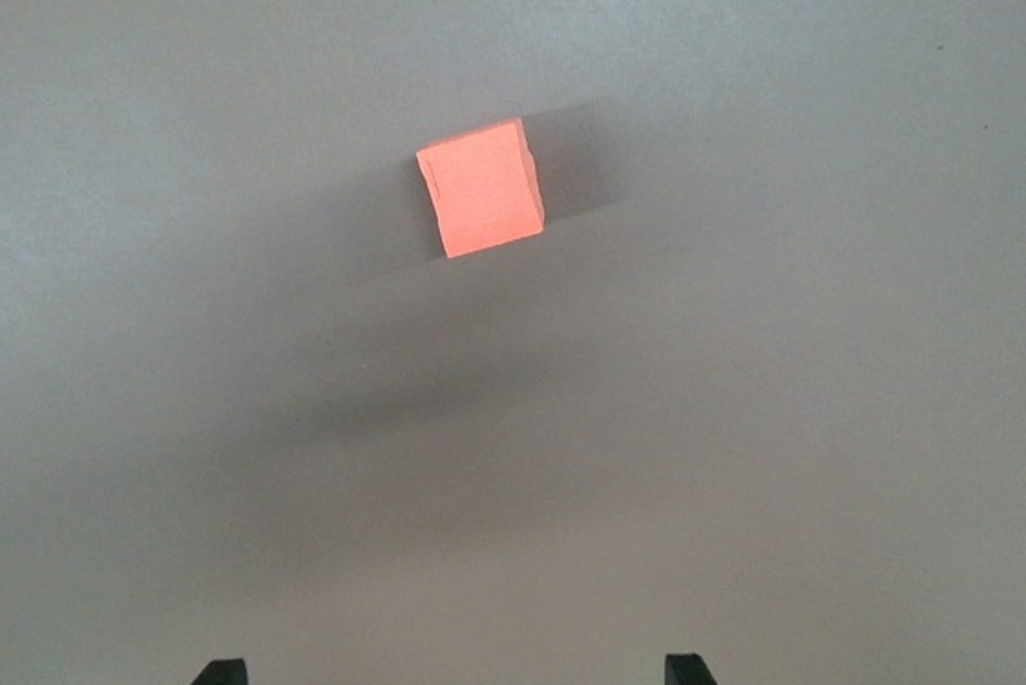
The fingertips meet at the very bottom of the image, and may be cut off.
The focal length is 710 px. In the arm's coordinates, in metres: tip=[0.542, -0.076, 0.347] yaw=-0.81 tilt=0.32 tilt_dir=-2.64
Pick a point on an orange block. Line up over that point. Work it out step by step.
Orange block: at (481, 190)
Spot straight below the gripper: (526, 282)
Offset right in the picture ≈ -0.024 m
Offset up in the picture ≈ 0.068 m
Picture right, in the arm's axes = (cos(yaw), sin(yaw)) = (cos(-0.81), sin(-0.81)) = (0.689, -0.724)
Picture up, in the arm's axes = (-sin(yaw), cos(yaw)) = (0.724, 0.689)
Move = offset right * picture right + offset up * picture up = -0.024 * (0.689, -0.724) + 0.068 * (0.724, 0.689) = (0.033, 0.064) m
Target = tip + move = (0.542, -0.076) + (0.033, 0.064) = (0.575, -0.012) m
Length of the move = sqrt(0.033^2 + 0.064^2) = 0.072 m
Lined up before the move (within 0.02 m)? 0.072 >= 0.02, so no
